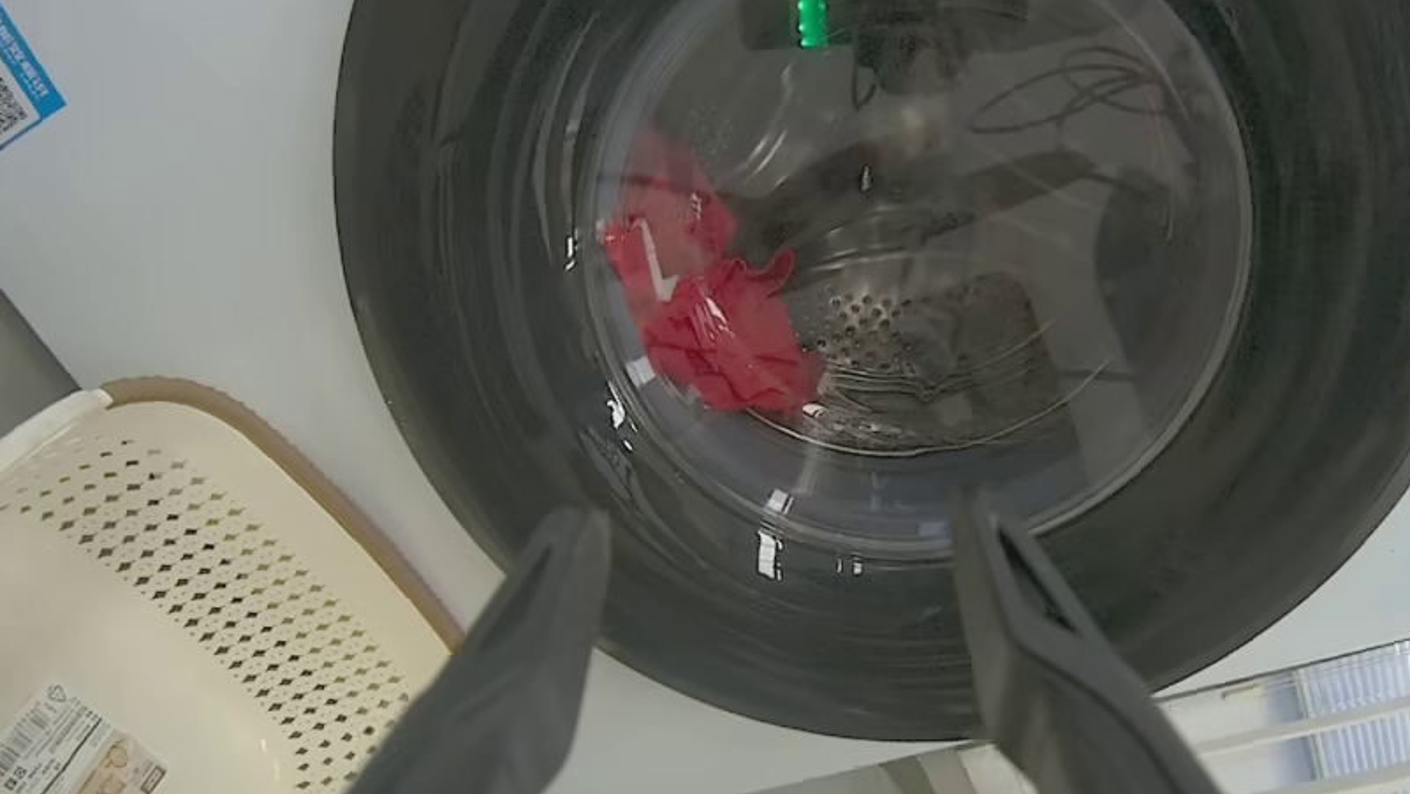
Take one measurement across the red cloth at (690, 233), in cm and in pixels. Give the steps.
Physical span ≈ 15.3 cm
Edge pixels: (649, 128), (760, 408)
Apparent span = √((760 - 649)² + (408 - 128)²) = 301 px
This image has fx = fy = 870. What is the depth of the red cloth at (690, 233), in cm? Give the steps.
Distance from the camera = focal length × physical span / apparent span = 870 × 15.3 / 301 = 44.2 cm
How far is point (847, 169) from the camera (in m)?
0.396
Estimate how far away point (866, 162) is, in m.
0.393
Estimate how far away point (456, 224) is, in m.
0.347
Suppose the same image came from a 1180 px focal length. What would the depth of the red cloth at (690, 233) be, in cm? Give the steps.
Distance from the camera = focal length × physical span / apparent span = 1180 × 15.3 / 301 = 60.0 cm
